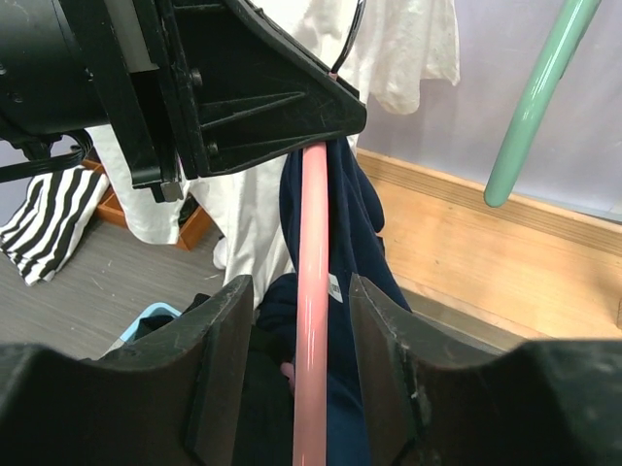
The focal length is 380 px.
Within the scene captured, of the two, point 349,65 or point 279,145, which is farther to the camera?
point 349,65

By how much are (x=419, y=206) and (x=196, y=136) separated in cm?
57.0

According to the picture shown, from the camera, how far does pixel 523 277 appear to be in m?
0.560

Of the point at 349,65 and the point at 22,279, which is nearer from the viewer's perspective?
the point at 349,65

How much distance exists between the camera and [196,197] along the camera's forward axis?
46.9cm

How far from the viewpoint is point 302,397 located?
0.437 feet

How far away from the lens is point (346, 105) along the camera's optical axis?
0.563 ft

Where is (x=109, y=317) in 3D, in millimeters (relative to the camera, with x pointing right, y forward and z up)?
(-302, 583, -124)

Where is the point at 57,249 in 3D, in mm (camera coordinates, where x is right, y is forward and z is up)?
(-423, 646, -21)

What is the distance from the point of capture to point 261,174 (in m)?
0.456

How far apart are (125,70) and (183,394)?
0.093 m

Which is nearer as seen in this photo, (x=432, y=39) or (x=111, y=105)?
(x=111, y=105)

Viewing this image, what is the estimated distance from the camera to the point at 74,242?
65.6cm

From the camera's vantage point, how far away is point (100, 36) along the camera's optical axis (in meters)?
0.102

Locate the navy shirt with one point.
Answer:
(355, 218)

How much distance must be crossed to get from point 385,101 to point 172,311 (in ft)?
1.364

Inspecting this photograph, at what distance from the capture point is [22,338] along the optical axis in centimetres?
57.4

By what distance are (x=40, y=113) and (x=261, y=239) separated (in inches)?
14.04
